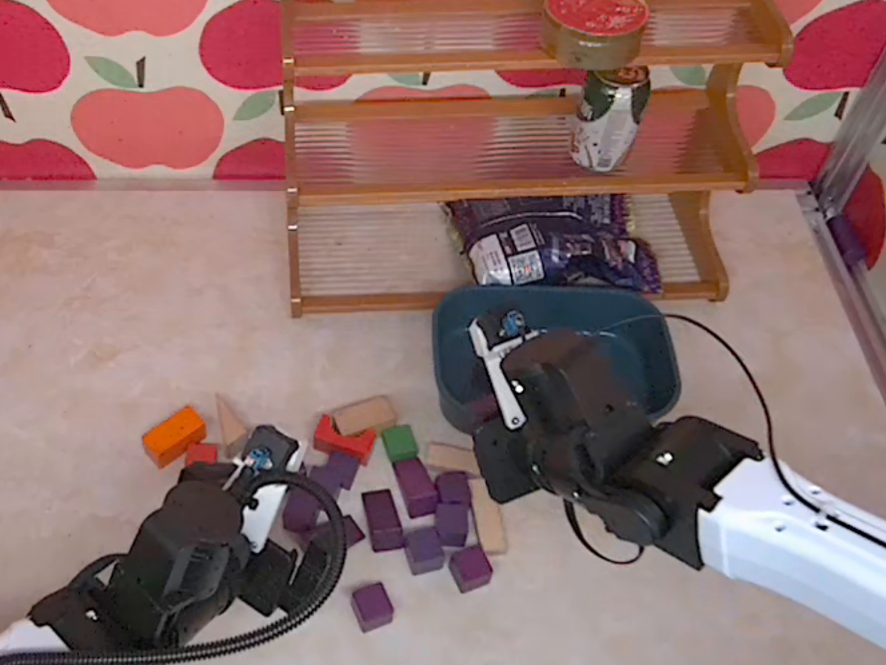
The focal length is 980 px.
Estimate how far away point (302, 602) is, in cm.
77.0
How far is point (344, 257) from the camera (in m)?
1.166
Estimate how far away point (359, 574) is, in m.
0.920
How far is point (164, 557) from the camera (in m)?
0.631
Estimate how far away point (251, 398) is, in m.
1.038
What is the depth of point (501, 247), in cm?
108.0
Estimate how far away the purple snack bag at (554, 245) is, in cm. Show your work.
Edge pixels: (463, 245), (646, 245)
Real span ≈ 20.2 cm
Apparent span = 646 − 463 = 183 px
Depth = focal length × real span / apparent span = 980 × 20.2 / 183 = 108.2 cm
